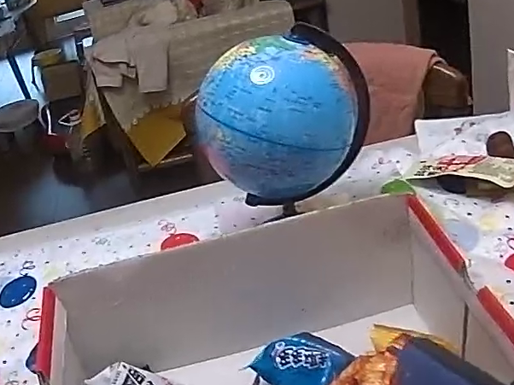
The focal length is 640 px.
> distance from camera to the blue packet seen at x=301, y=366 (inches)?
Around 16.7 inches
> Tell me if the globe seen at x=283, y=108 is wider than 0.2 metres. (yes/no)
No
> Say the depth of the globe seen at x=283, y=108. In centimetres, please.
Around 48.7 centimetres
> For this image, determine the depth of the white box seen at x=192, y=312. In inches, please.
Around 19.0 inches
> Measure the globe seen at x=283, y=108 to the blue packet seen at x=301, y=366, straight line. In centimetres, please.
Around 19.5 centimetres
